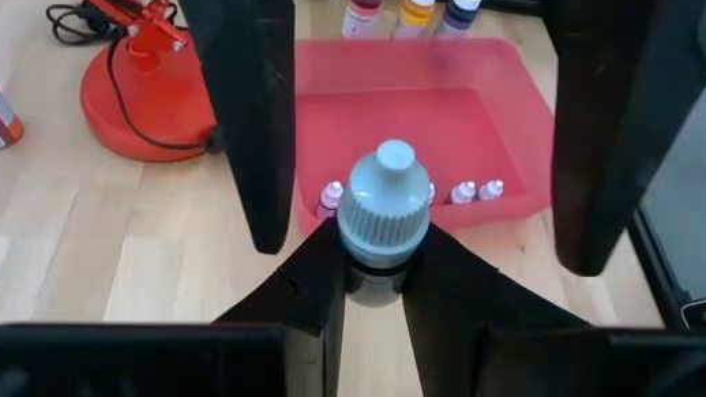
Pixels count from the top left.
Which is true of the white cap located at (x=382, y=214) compared with the red-bodied bottle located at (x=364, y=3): it is farther from the camera, or it is closer to the camera?
=> Closer
On the screen, to get to the red-bodied bottle, which vertical direction does the white cap located at (x=382, y=214) need to take?
=> Up
Is the white cap located at (x=382, y=214) narrower than 40 millimeters or not?
=> Yes
